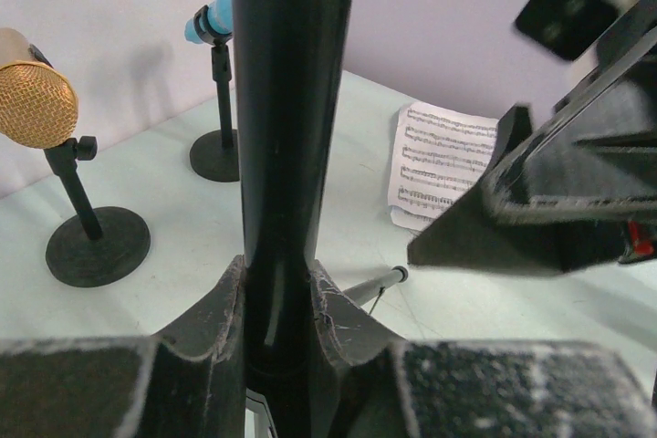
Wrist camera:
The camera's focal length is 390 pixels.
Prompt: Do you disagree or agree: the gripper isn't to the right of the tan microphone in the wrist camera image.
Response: Disagree.

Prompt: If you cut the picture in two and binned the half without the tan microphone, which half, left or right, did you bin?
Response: Right.

